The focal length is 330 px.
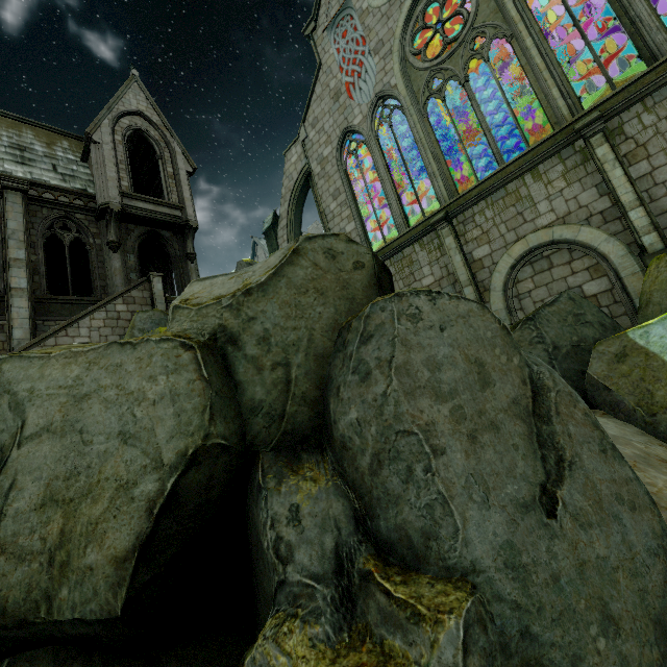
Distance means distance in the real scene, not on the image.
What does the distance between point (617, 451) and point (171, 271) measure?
74.3 ft

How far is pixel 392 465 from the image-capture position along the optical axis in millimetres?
2264

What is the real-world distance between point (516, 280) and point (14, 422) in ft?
42.3

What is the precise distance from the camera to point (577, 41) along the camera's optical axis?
65.1ft

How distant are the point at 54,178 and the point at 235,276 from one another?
18974mm

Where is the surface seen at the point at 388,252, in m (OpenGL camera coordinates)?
(2.44, 3.59, -14.84)

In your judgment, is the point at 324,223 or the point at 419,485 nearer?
the point at 419,485

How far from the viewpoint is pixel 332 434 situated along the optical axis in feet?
8.50

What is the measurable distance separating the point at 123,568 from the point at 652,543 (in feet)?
11.3

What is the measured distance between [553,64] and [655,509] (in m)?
13.8

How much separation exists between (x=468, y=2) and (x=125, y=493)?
30.4 m

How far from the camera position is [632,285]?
9.30 m

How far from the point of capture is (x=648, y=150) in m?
9.10

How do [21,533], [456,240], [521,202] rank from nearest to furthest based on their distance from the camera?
[21,533] < [521,202] < [456,240]

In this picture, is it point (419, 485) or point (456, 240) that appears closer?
point (419, 485)

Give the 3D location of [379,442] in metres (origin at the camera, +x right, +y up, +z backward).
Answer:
(0.32, -0.76, -2.31)

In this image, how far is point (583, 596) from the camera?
6.46ft

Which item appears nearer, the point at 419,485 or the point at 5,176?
the point at 419,485

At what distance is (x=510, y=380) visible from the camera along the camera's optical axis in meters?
2.51

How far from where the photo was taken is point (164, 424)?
7.75 ft

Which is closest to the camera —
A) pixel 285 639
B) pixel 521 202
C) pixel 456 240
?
pixel 285 639

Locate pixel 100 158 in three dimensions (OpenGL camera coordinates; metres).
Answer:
(-11.54, 8.64, -16.52)

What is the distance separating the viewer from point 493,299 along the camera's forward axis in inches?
467
